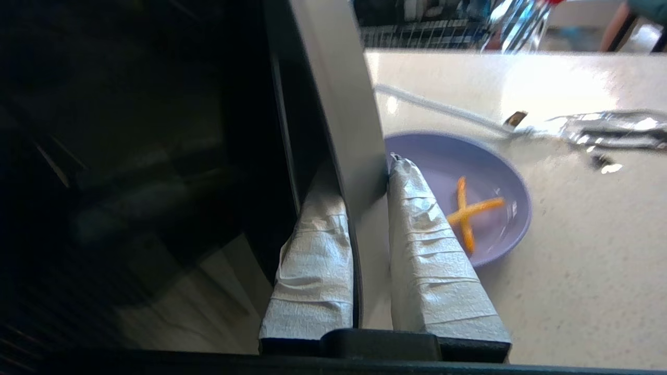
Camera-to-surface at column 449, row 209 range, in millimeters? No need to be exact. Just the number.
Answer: 355
